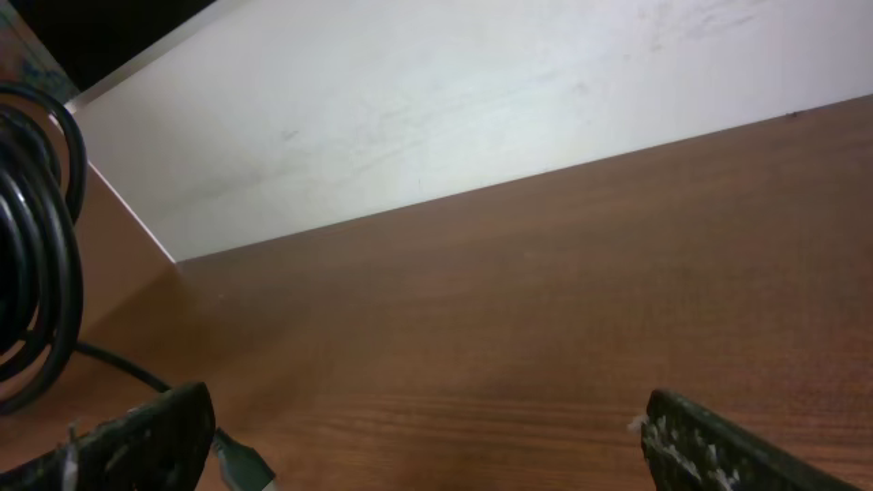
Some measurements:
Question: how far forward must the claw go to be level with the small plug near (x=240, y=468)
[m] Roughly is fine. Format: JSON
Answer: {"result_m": 0.10}

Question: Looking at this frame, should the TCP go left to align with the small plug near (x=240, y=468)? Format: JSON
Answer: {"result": true}

